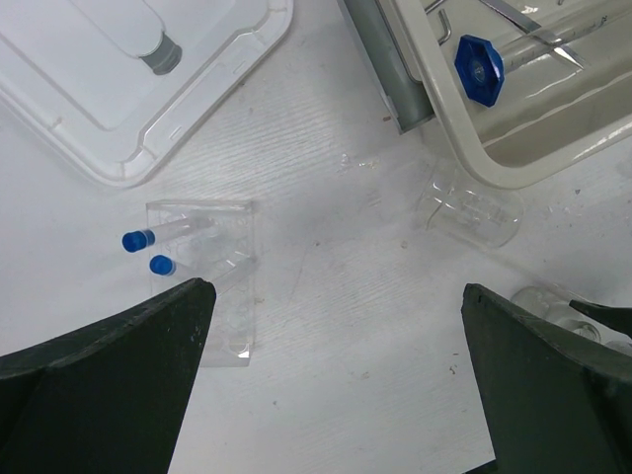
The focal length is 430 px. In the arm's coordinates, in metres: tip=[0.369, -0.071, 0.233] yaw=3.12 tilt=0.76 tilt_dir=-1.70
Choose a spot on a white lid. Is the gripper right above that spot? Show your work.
White lid: pixel (68, 56)
Spot straight below the gripper: (319, 227)
Error right in the image ≈ -0.195 m
Error up in the image ≈ 0.135 m
Image right, in the arm's axes = (cos(yaw), sin(yaw)) = (cos(3.12), sin(3.12)) = (-1.000, 0.022)
Image up, in the arm's axes = (-sin(yaw), cos(yaw)) = (-0.022, -1.000)
Move = error right × image right + error up × image up = -0.195 × (-1.000, 0.022) + 0.135 × (-0.022, -1.000) = (0.192, -0.139) m
Goal = tip + move = (0.369, -0.071) + (0.192, -0.139) = (0.561, -0.210) m
Distance to move = √(0.192² + (-0.139)²) = 0.237 m
Lined up (within 0.02 m)? 0.237 ≥ 0.02, so no
